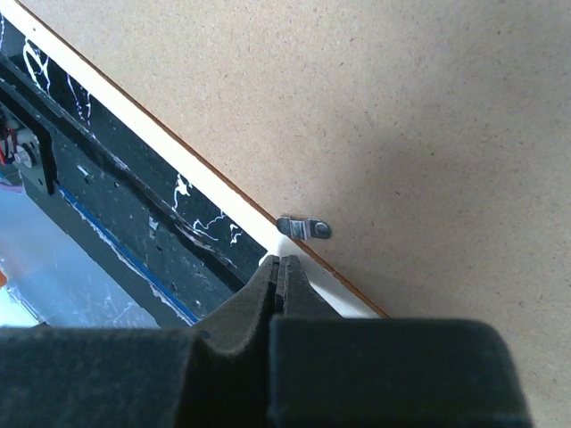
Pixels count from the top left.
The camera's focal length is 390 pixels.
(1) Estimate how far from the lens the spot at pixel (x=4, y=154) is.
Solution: 35.2 centimetres
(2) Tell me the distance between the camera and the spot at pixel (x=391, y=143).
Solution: 10.9 centimetres
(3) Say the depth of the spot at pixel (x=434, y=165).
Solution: 10.5 centimetres
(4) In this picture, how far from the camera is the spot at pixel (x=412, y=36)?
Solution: 9.4 centimetres
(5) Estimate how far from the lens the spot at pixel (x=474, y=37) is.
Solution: 8.6 centimetres
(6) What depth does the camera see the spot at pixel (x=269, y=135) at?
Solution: 13.4 centimetres
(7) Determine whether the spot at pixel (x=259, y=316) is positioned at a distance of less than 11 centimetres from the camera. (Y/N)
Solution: Y
